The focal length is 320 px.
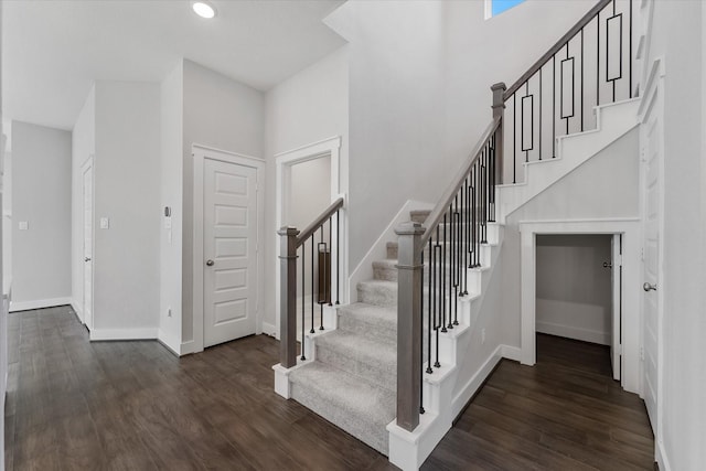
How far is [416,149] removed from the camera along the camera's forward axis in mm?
3914

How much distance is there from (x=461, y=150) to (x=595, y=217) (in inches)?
82.2

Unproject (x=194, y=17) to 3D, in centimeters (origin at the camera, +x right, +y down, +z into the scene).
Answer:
(-135, -186, 271)

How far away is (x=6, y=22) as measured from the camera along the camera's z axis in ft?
9.02

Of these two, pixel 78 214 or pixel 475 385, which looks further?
pixel 78 214

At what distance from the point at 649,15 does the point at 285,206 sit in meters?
3.39

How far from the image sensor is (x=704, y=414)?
3.45ft

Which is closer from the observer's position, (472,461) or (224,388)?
(472,461)

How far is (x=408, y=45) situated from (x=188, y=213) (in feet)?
10.4

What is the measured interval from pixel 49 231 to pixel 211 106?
13.8ft

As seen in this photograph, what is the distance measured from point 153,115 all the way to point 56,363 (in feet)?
9.39

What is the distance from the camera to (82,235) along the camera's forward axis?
15.6ft

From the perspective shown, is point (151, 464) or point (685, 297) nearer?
point (685, 297)

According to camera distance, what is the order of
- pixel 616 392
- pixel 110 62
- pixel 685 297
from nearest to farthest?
pixel 685 297, pixel 616 392, pixel 110 62

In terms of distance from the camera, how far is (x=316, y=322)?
154 inches

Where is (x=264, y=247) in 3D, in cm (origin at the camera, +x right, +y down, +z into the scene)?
(-113, 15, 405)

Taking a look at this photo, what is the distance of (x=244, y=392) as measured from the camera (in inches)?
104

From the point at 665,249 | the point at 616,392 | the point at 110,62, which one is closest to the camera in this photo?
the point at 665,249

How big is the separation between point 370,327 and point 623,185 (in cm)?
243

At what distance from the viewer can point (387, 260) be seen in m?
3.33

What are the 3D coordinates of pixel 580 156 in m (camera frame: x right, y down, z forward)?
(2.00, -0.70, 2.81)

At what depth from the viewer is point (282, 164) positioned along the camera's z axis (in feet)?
12.4

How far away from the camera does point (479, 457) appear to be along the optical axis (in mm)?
1896
